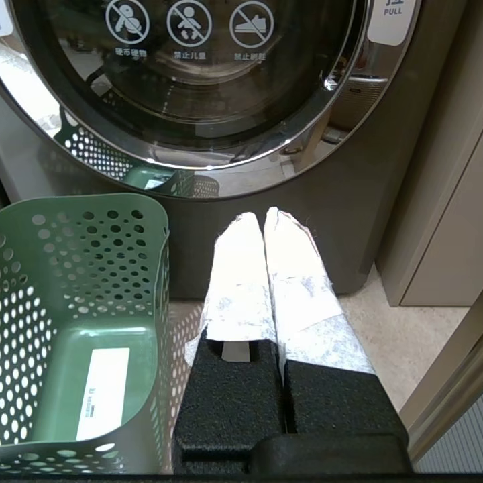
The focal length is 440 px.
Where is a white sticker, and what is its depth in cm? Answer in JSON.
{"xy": [100, 418], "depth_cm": 72.4}
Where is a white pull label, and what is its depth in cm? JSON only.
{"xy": [387, 25], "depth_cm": 50.6}
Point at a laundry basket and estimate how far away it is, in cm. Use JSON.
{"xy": [35, 396], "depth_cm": 71.9}
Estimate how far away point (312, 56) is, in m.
0.55
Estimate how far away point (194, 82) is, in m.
0.57
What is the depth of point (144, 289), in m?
0.80
